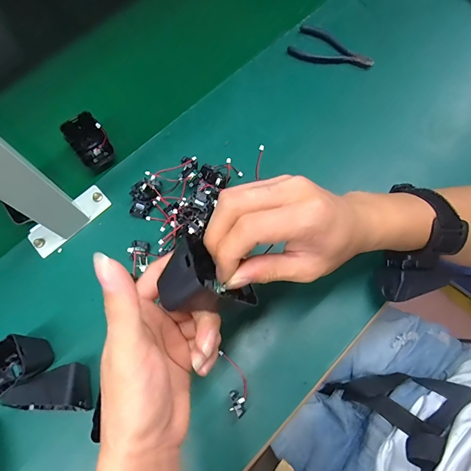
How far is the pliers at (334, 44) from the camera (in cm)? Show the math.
Opposite edges: (287, 48), (374, 63)
Actual size across the line of sight ~ 13.4 cm
Size in pixels = sqrt((374 - 287)**2 + (63 - 48)**2) = 88 px
Focal length ~ 320 px
Depth = focal length * actual size / size in pixels = 320 * 13.4 / 88 = 48.7 cm
